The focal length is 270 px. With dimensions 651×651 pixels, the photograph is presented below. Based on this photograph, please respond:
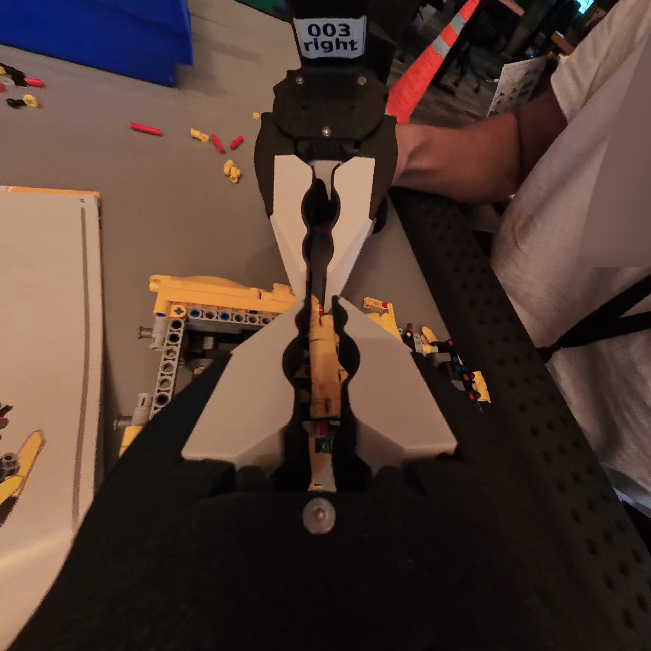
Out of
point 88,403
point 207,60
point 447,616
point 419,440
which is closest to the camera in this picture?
point 447,616

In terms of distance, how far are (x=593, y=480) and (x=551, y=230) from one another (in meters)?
0.234

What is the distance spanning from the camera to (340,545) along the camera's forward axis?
0.046m

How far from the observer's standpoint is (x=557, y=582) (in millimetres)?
45

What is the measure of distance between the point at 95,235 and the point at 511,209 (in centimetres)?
40.6

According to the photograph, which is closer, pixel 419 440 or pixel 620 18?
pixel 419 440

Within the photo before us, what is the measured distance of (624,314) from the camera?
23.4 centimetres

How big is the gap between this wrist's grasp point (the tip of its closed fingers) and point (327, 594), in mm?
124

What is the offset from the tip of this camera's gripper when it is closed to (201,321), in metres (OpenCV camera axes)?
(-0.070, 0.012, 0.002)

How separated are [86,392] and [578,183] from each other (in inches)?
16.19

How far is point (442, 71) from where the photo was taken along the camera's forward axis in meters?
2.620

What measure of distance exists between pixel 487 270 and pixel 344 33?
0.270m

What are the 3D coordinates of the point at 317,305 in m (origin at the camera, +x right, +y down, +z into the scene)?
(-0.005, -0.012, 0.163)

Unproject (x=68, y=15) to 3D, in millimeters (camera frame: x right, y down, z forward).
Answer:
(-216, -261, 230)

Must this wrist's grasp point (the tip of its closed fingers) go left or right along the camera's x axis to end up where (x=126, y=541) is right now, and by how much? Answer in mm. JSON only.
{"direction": "left", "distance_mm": 36}

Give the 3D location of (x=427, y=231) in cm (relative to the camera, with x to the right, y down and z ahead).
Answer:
(11.8, -11.0, 31.8)

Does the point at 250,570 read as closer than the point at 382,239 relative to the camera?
Yes

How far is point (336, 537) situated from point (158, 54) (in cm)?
40.4

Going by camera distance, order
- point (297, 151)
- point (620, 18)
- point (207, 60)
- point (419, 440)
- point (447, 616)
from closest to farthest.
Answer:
1. point (447, 616)
2. point (419, 440)
3. point (297, 151)
4. point (620, 18)
5. point (207, 60)

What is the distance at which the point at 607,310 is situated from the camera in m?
0.238

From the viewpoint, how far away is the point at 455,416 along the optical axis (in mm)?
73

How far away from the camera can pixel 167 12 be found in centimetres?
23.9

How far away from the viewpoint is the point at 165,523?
0.049 m

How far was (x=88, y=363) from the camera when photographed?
0.159 metres

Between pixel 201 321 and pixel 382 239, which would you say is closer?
pixel 201 321

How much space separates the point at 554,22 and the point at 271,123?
5101mm

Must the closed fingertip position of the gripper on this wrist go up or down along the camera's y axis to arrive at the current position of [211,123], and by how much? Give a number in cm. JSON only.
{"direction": "up", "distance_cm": 20.2}
